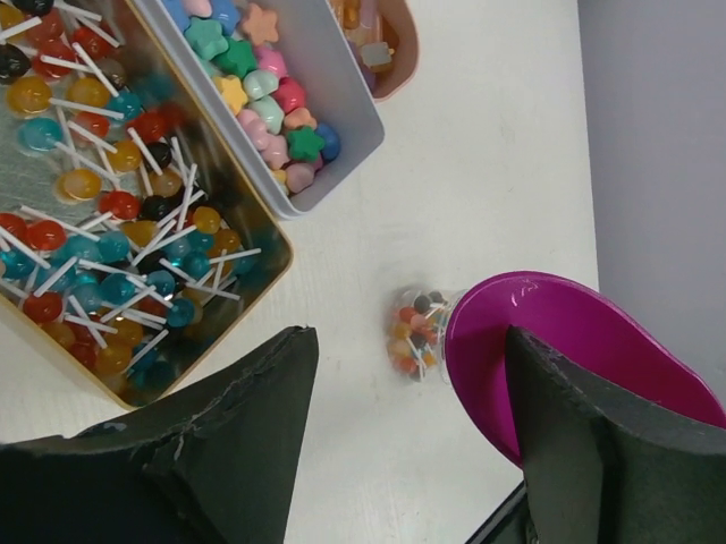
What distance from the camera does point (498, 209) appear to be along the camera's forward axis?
0.55 metres

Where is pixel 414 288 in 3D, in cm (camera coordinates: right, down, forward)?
(4.7, 1.5, 43.8)

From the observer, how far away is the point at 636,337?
0.15 meters

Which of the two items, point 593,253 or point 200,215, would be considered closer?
point 200,215

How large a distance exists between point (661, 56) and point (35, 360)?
879mm

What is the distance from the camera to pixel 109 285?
0.795ft

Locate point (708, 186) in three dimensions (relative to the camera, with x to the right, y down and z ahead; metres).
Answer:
(0.537, -0.134, 0.712)

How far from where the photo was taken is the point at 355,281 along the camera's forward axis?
1.268ft

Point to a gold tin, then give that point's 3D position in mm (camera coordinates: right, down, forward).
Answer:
(267, 278), at (-52, 4, 277)

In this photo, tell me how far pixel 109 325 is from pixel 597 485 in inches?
9.20

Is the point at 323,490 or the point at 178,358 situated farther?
the point at 323,490

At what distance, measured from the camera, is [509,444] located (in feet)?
0.45

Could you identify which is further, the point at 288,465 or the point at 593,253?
the point at 593,253

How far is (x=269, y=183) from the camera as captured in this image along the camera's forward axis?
0.26 meters

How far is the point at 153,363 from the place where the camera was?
0.25 m

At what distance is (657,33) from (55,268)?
0.87 m

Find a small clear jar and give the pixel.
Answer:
(415,331)

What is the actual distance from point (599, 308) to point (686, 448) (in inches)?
4.04

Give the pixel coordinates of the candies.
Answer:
(82, 184)

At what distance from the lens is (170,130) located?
26.8cm
